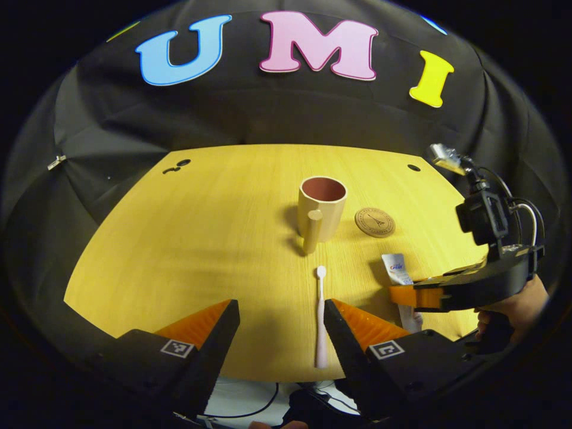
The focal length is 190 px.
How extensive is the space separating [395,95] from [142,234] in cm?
85.8

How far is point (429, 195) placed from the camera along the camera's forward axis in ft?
1.519

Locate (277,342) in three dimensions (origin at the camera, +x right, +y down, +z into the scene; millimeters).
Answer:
(-10, 195, 201)

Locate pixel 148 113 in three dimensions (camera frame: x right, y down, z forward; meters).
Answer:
(-0.499, -0.427, 0.466)

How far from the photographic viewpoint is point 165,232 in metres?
0.342

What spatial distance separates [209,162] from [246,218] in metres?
0.323

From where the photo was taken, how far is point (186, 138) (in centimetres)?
60.3

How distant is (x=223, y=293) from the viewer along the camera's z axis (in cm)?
25.6

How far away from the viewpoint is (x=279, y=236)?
34.6cm

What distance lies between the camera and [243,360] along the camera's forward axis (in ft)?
0.582

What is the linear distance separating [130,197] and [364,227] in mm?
640

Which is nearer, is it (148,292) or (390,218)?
(148,292)

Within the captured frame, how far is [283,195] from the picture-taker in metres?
0.439

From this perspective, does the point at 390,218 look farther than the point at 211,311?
Yes

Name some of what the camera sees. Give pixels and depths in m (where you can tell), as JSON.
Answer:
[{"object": "pink toothbrush", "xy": [321, 316]}, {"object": "yellow wooden table", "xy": [189, 238], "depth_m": 0.336}, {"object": "round cork coaster", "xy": [375, 223], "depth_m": 0.374}, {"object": "white toothpaste tube", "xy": [397, 269], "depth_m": 0.263}, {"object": "beige cup", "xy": [322, 205], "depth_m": 0.272}]

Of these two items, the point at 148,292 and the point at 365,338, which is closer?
the point at 365,338

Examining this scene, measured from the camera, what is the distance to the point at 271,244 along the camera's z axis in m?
0.332

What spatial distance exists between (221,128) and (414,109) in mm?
707
